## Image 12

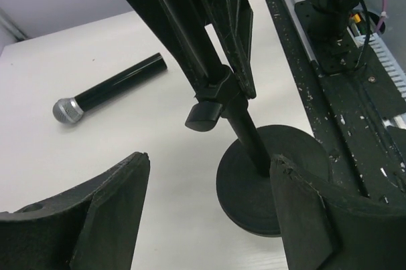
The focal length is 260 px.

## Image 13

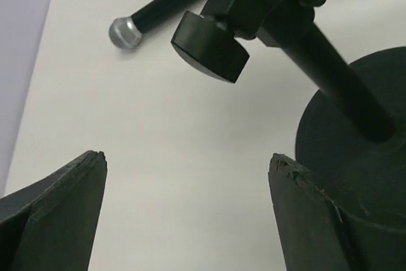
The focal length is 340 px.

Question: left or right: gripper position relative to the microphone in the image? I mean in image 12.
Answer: right

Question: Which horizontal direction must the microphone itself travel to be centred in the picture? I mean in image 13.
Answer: right

